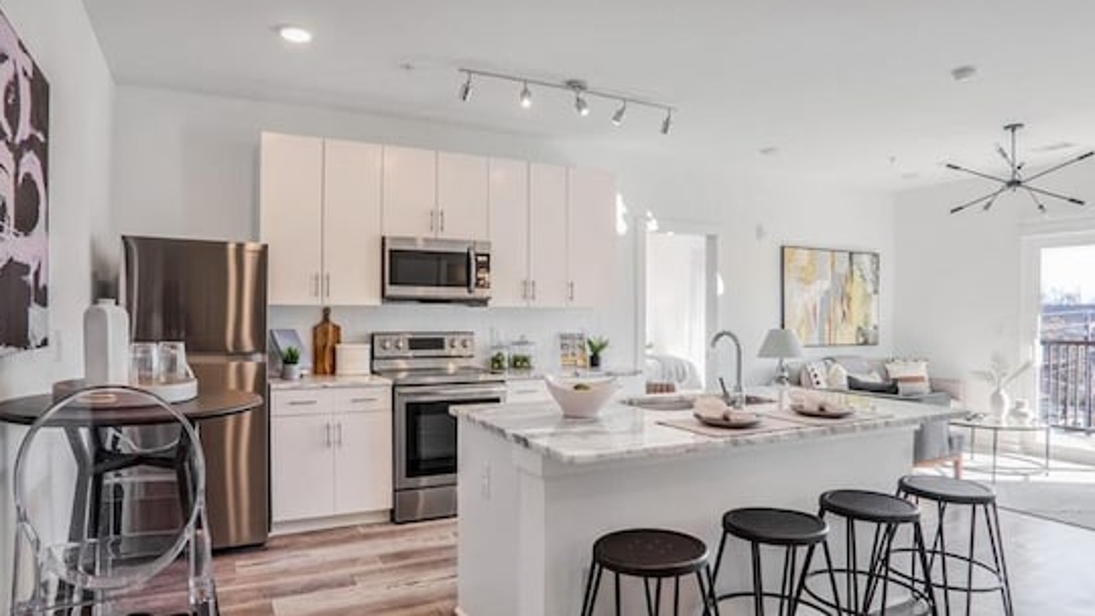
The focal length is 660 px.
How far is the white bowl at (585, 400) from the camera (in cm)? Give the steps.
Edges: (545, 385), (618, 386)
Actual size ≈ 28.5 cm
Size in the image = √((618 - 545)² + (386 - 385)²) = 73 px
Depth = focal length × actual size / size in the image = 660 × 28.5 / 73 = 257.7 cm
